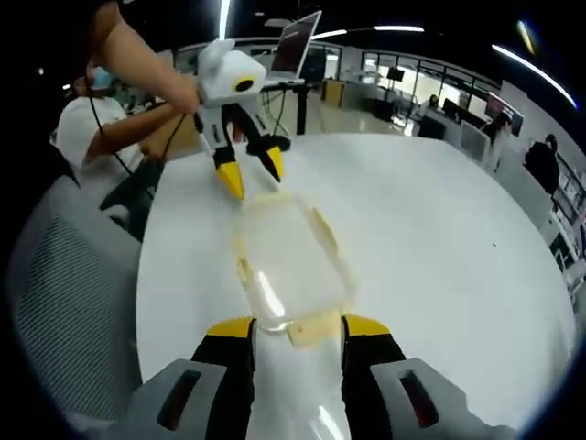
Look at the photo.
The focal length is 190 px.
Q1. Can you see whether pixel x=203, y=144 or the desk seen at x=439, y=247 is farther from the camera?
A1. The desk seen at x=439, y=247.

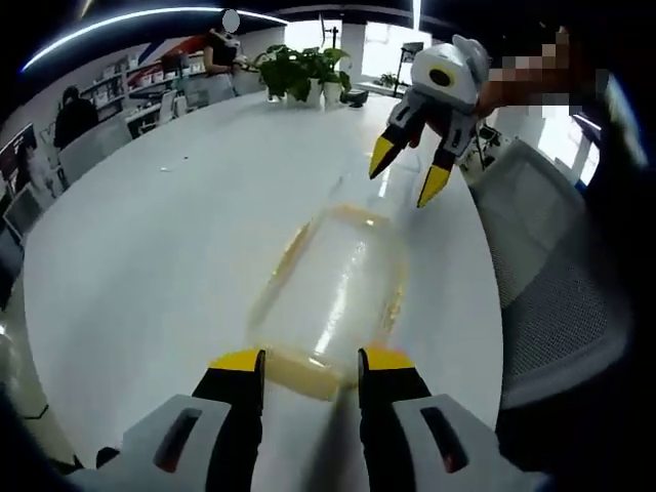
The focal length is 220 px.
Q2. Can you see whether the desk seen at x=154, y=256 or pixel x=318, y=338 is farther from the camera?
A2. The desk seen at x=154, y=256.

